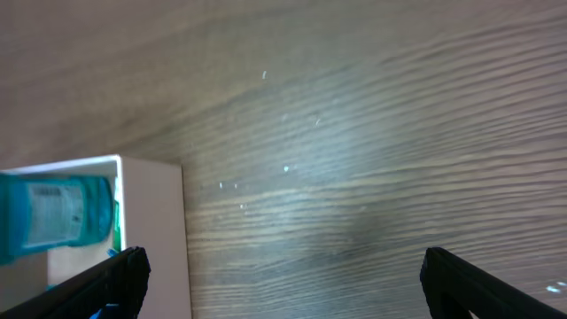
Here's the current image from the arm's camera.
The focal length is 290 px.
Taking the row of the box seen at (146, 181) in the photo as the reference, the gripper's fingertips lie below it.
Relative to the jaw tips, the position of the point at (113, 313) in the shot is lower.
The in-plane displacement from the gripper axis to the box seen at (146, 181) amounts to 12.4 cm to the left and 5.6 cm down.
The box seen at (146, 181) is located 20.7 cm from the end effector's fingertips.
